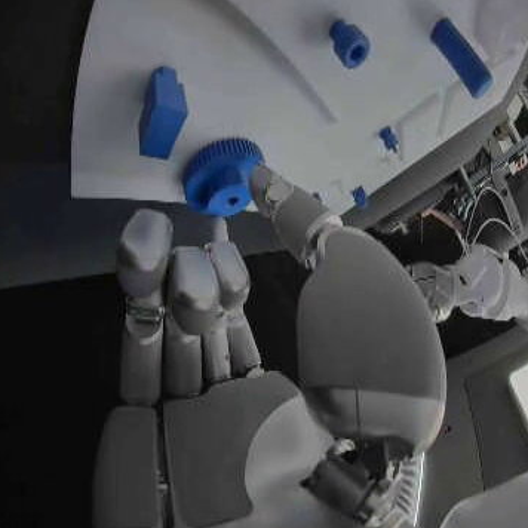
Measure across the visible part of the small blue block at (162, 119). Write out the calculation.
Actual span ≈ 3.2 cm
Endpoints: (155, 158), (173, 68)
Span in the image = √((173 - 155)² + (158 - 68)²) = 92 px
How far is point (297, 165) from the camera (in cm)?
17.0
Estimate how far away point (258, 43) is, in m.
0.069
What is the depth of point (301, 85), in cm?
9.6
